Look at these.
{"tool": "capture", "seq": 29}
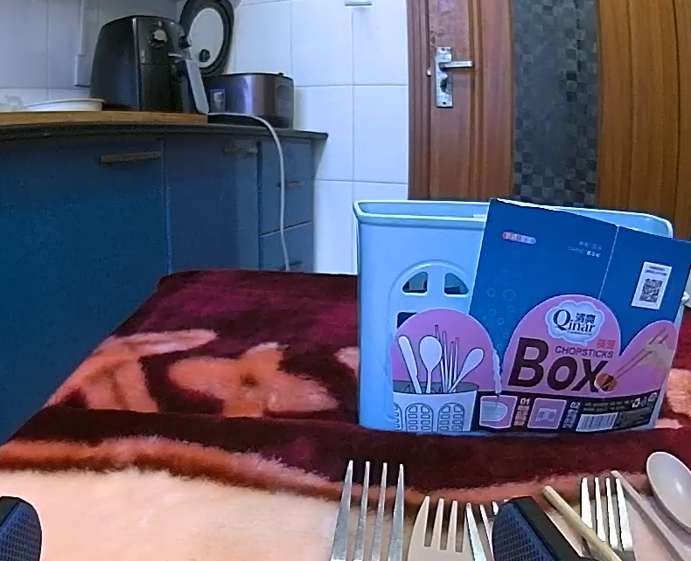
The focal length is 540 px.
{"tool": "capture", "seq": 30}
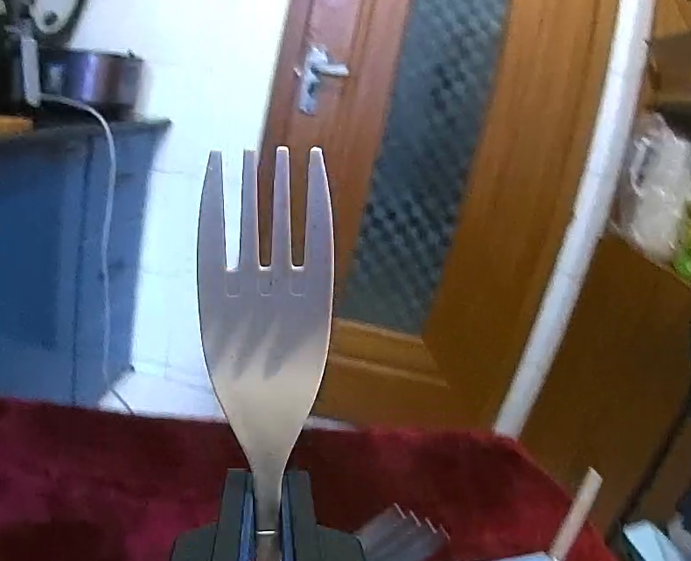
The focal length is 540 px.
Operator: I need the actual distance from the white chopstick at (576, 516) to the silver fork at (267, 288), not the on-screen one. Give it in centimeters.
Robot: 21.3 cm
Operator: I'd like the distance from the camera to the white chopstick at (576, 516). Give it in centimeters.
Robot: 23.9 cm
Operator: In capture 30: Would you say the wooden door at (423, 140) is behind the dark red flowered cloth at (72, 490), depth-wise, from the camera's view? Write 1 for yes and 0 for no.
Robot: 1
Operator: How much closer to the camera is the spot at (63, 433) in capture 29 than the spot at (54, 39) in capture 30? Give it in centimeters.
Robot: 94.4 cm
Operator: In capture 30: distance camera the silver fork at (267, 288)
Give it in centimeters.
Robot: 12.5 cm
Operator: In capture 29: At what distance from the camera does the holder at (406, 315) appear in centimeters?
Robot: 25.8 cm
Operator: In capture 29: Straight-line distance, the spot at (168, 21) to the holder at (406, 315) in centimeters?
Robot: 119.1 cm
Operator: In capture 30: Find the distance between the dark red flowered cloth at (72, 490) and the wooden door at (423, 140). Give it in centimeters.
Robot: 123.6 cm
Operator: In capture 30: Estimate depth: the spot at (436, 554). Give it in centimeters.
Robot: 38.2 cm
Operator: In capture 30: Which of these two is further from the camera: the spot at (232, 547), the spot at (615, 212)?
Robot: the spot at (615, 212)
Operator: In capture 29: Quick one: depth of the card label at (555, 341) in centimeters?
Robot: 24.9 cm
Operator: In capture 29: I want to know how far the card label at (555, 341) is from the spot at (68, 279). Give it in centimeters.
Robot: 68.9 cm
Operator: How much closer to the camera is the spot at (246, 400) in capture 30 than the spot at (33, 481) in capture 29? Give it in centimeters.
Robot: 7.9 cm
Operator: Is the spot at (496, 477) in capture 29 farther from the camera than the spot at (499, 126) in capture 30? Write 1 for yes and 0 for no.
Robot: 0
